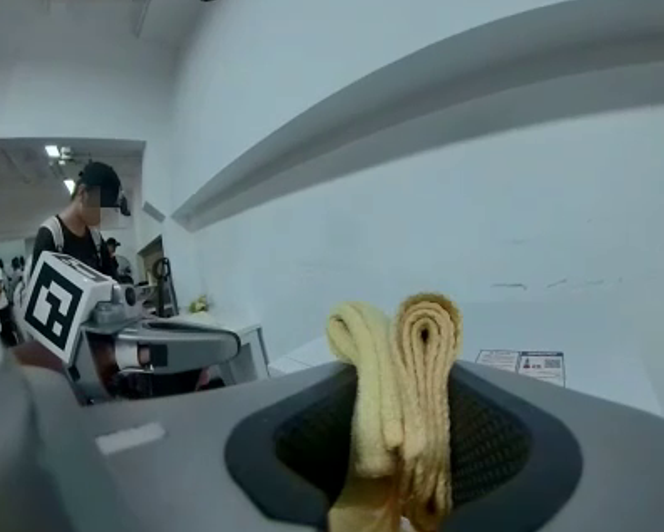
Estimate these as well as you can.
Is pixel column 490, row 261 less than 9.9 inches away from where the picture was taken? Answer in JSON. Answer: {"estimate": false}
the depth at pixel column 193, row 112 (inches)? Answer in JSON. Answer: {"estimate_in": 56.7}
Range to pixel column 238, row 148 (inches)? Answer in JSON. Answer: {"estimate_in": 37.1}
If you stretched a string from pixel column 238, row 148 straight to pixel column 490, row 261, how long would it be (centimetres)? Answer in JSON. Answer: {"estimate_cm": 96.7}
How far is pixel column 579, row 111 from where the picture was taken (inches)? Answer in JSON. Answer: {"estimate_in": 11.1}
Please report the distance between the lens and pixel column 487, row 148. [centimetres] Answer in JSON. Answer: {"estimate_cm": 44.5}
